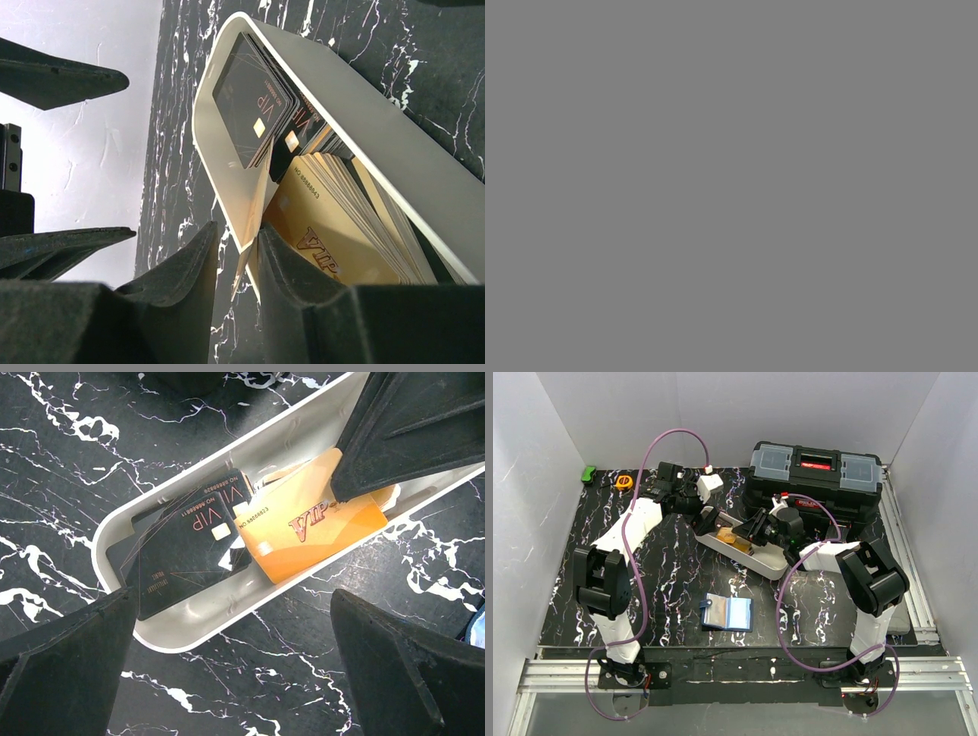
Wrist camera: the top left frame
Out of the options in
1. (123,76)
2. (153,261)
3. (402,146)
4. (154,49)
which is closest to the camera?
(402,146)

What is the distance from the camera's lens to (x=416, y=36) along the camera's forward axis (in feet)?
0.633

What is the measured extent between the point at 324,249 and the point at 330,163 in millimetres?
46

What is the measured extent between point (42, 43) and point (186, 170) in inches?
14.24

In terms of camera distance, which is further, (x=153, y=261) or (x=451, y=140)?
(x=153, y=261)

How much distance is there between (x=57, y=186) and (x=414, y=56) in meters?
0.644

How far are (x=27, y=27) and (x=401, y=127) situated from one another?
640 mm

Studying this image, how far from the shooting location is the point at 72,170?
0.642 meters

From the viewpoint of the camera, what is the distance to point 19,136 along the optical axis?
0.221 meters

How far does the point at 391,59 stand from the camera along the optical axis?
0.677ft

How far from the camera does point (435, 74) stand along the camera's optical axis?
18.2cm

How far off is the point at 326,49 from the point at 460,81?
0.096 meters

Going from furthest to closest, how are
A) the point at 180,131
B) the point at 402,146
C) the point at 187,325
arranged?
the point at 180,131 > the point at 402,146 > the point at 187,325

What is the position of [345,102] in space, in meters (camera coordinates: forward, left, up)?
(0.162, -0.050, 0.039)

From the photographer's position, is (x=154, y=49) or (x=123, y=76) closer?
(x=123, y=76)

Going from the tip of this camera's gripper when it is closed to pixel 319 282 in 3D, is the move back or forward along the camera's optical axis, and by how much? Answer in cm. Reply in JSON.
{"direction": "back", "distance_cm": 7.0}

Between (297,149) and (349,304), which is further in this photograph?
(297,149)

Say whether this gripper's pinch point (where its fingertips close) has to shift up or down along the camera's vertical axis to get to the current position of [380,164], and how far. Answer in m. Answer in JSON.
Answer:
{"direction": "up", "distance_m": 0.026}

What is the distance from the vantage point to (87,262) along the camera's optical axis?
0.695 meters

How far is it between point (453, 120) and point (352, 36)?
0.100 metres

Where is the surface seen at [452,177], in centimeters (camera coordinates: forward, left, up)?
(14.7, -9.4, 0.2)

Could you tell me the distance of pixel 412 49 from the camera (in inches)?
7.65

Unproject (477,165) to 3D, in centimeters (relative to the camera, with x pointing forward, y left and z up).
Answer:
(16.2, -11.6, 0.8)

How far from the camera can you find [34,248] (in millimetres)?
157

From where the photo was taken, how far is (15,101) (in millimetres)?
572

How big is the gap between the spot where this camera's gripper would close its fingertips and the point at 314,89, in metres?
0.077

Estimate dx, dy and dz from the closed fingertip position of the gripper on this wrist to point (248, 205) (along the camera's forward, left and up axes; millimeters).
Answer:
(77, -13, 3)
